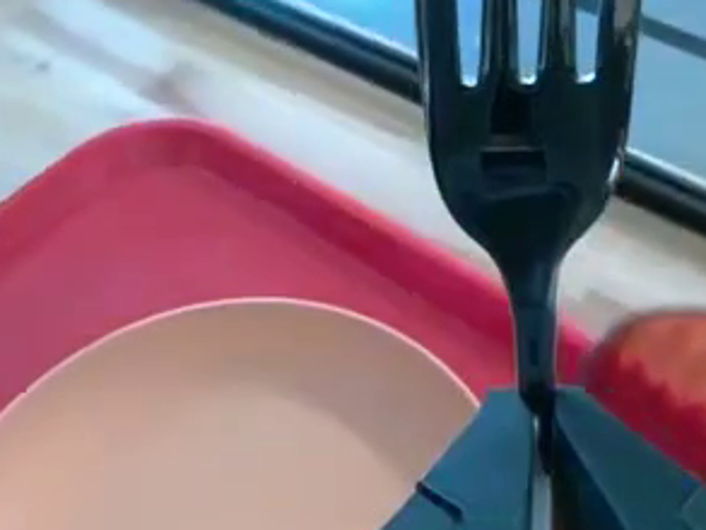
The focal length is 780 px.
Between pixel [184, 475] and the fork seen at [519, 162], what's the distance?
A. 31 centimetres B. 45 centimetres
A. 31 centimetres
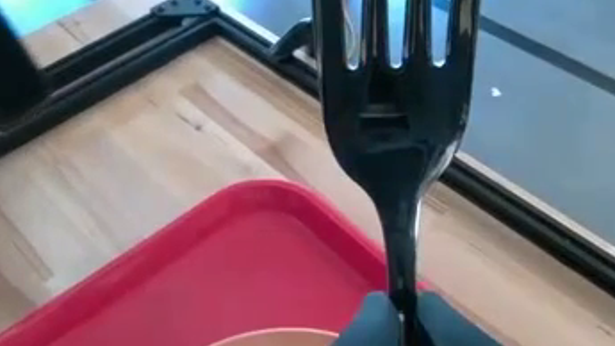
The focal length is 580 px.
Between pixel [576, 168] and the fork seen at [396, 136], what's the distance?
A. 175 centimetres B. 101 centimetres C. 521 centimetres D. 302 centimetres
A. 175 centimetres
